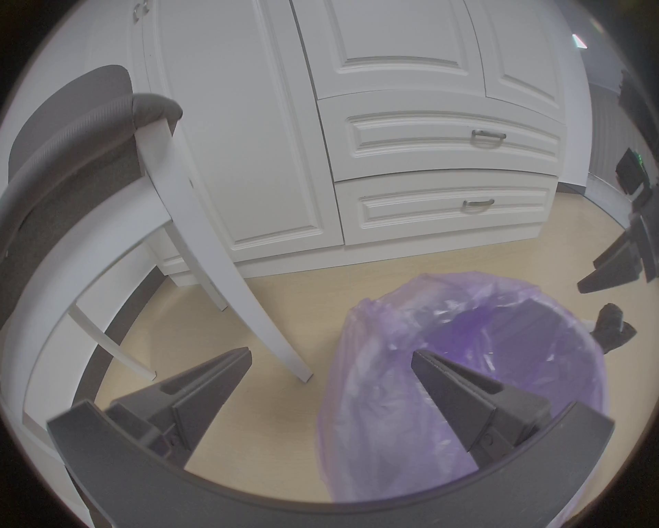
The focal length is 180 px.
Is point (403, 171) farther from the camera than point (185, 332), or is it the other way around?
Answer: Point (185, 332).
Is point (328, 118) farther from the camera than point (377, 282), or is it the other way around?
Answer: Point (377, 282).
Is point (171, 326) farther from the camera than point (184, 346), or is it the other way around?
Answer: Point (171, 326).
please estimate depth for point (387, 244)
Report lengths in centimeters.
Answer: Approx. 50.8 cm.
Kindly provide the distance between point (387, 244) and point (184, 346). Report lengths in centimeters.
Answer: Approx. 69.1 cm.
